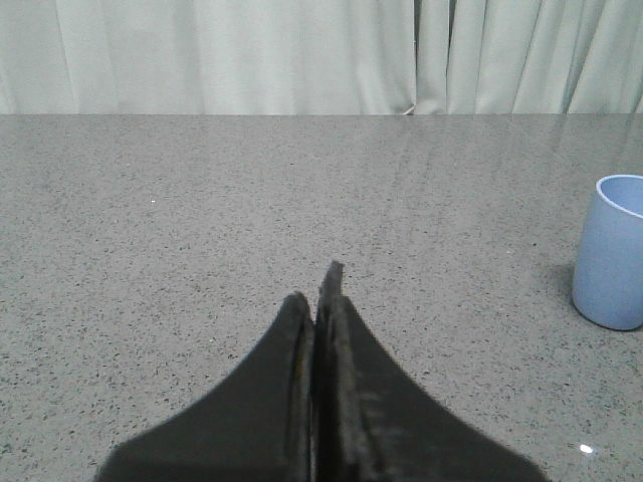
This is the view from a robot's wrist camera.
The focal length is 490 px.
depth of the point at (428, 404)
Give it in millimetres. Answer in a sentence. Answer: The distance from the camera to the point at (428, 404) comes out to 71 mm.
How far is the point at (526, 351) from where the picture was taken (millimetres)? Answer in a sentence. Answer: From the lens, the point at (526, 351) is about 368 mm away.
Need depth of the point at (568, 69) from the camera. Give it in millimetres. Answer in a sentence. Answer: The camera is separated from the point at (568, 69) by 841 mm.
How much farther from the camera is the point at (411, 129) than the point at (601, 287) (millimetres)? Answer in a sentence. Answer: Subtracting the depth of the point at (601, 287) from that of the point at (411, 129) gives 387 mm.
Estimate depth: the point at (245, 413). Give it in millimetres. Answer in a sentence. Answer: The depth at the point at (245, 413) is 65 mm.
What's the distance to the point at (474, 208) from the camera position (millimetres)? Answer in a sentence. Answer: The depth at the point at (474, 208) is 556 mm.
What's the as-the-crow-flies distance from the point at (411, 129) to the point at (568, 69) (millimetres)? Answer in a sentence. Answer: The point at (568, 69) lies at a distance from the point at (411, 129) of about 309 mm.
